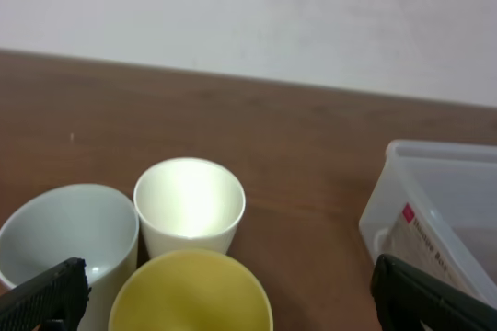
Is the container at (447, 182) down or up from the yellow cup at (191, 291) as it appears in the image?
Answer: up
If the robot picked up the yellow cup at (191, 291) and set it down at the container at (447, 182), would the object move farther from the camera or closer to the camera?
Answer: farther
Which way must the white cup at (77, 221) move to reach the container at (447, 182), left or right?
Answer: right
Relative to the yellow cup at (191, 291), is the gripper positioned on the left or the right in this image?
Answer: right
The white cup at (77, 221) doesn't move. Which direction in the frame, up or down, does the yellow cup at (191, 291) have to travel to reach it?
Answer: up
